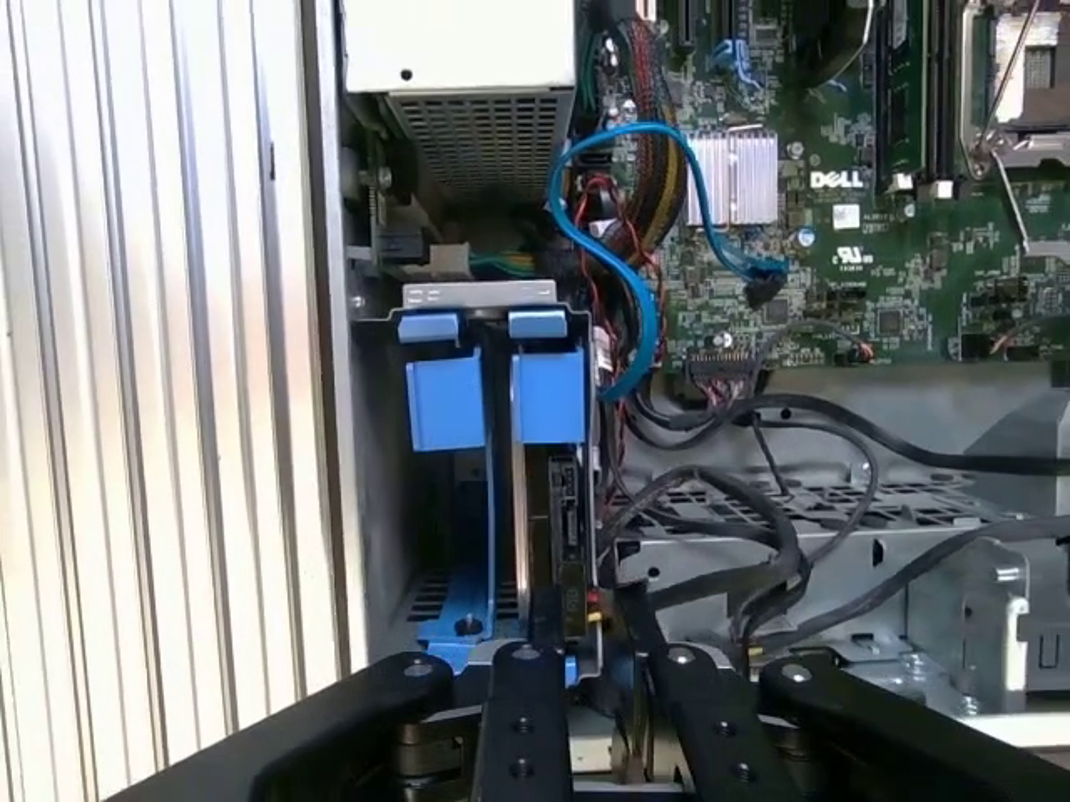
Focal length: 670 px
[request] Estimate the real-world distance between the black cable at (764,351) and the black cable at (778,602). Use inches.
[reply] 5.0 inches.
